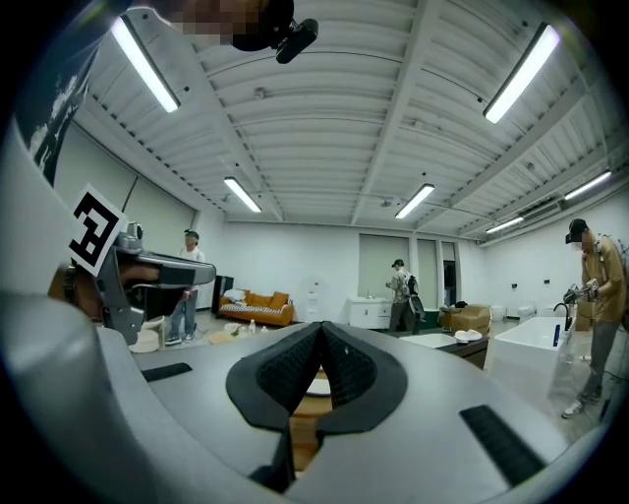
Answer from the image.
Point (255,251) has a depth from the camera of 380.4 centimeters.
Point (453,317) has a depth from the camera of 256.5 centimeters.
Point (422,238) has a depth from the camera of 383.3 centimeters.
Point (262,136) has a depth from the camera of 154.7 centimeters.
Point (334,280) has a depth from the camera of 362.3 centimeters.
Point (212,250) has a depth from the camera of 353.8 centimeters.
